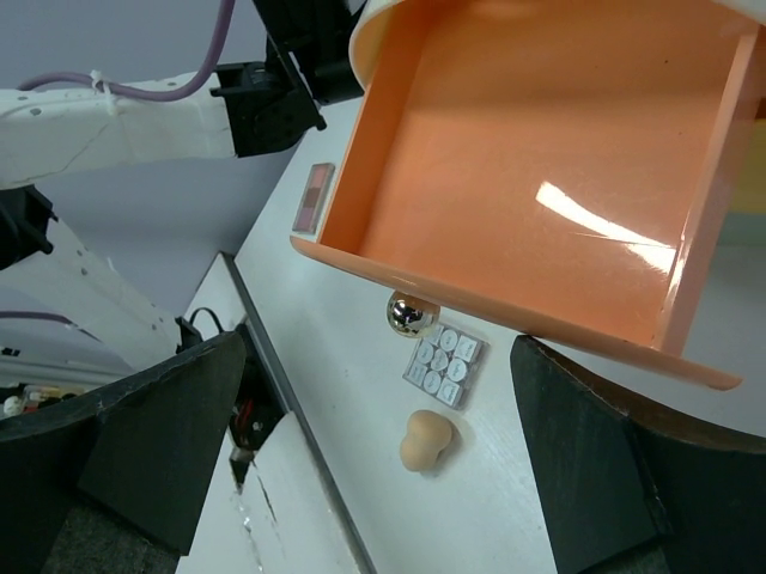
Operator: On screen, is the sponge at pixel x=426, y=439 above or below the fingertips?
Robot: below
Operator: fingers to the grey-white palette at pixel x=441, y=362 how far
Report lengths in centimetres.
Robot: 28.4 centimetres
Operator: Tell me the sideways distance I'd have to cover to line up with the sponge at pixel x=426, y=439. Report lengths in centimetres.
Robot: 3.3 centimetres right
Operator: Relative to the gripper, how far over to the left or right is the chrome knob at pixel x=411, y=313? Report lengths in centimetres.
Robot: 1.3 centimetres right
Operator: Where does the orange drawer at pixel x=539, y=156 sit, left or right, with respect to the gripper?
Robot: right
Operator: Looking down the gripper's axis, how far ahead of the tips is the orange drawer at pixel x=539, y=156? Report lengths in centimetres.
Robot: 9.5 centimetres
